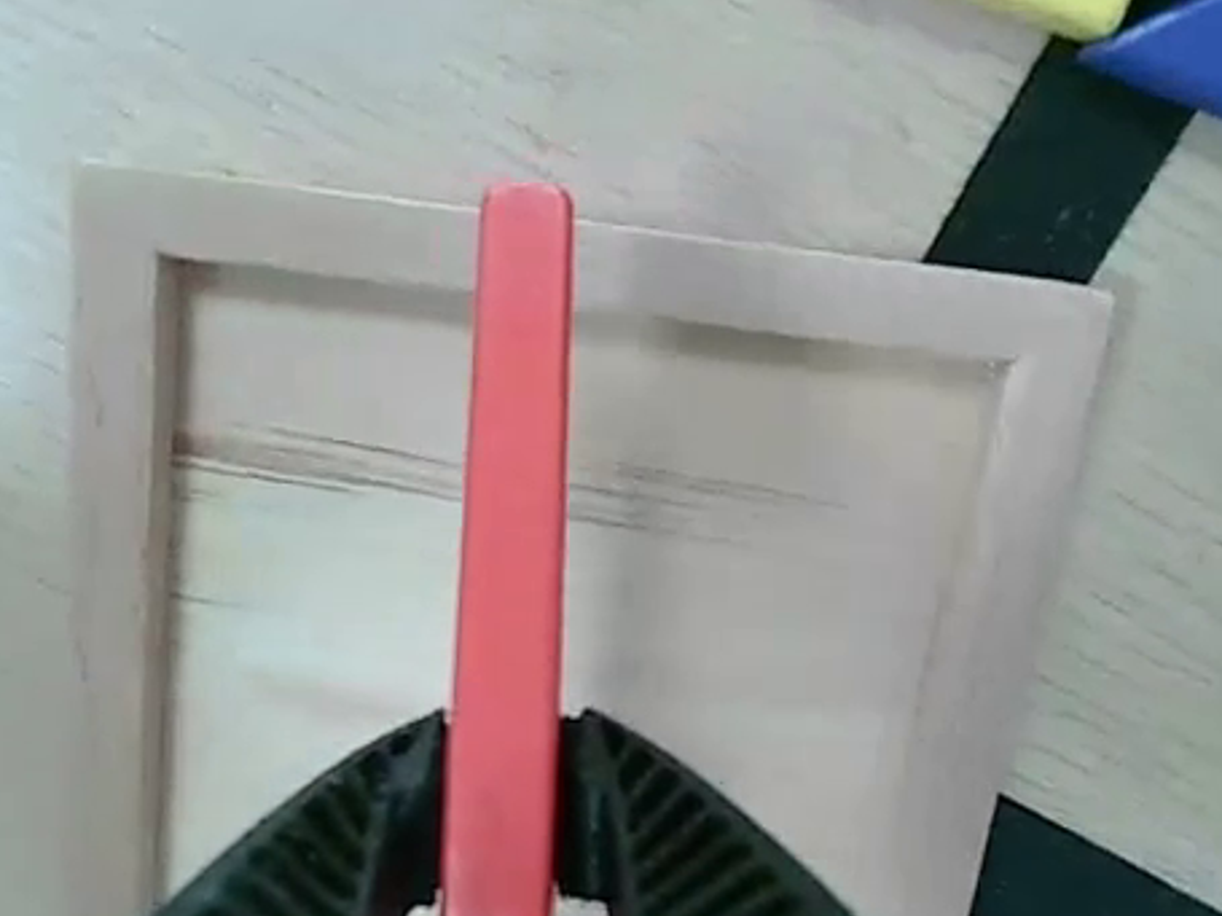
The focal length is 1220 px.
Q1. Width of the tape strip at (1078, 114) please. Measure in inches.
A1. 0.7 in

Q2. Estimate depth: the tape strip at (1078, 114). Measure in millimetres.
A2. 142 mm

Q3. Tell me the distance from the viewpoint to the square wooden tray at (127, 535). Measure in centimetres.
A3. 16.5 cm

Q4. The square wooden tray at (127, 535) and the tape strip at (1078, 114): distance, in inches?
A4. 5.1 in

